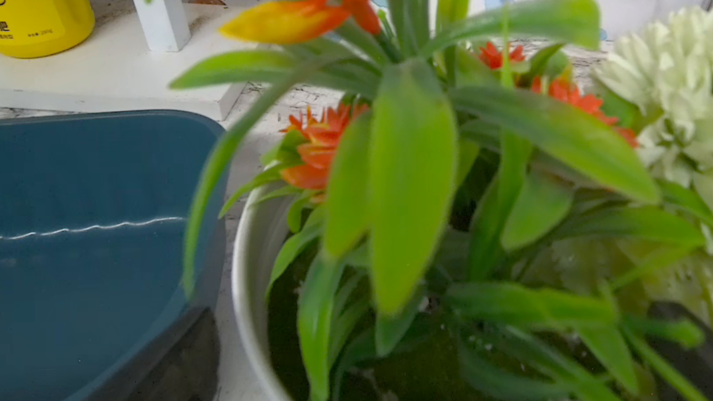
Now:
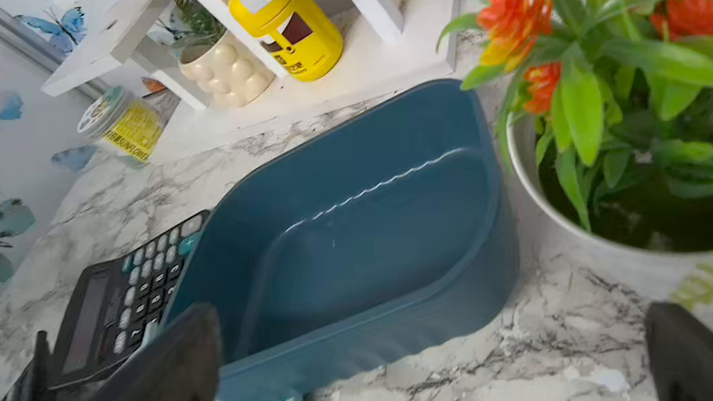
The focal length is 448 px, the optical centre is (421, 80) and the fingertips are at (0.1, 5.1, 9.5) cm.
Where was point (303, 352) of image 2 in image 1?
out of view
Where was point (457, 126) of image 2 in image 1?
[189, 184]
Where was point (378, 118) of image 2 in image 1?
[70, 131]
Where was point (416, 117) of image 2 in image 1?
[133, 150]
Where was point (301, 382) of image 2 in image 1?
out of view
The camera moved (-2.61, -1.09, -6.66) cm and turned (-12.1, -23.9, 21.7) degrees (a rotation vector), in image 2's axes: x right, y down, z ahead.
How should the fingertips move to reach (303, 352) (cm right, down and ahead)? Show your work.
In image 1: out of view, so can't triangulate
Depth by eye ~ 23.5 cm
Right of the camera ~ -6.2 cm
Down from the camera ~ 13.4 cm
Offset = (right, down, depth) - fingertips = (-6.2, 13.4, 23.5) - (0.1, 5.1, 9.5) = (-6.3, 8.3, 14.0) cm
Would the fingertips close on that exact spot? no
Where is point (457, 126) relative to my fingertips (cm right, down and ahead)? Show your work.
In image 1: (189, 184)
Lens distortion: small, but non-square pixels can throw off triangulation
Depth by eye ~ 35.6 cm
Right of the camera ~ 2.9 cm
Down from the camera ~ 3.4 cm
Offset = (right, down, depth) - fingertips = (2.9, 3.4, 35.6) - (0.1, 5.1, 9.5) = (2.8, -1.7, 26.1) cm
Would the fingertips close on that exact spot? no
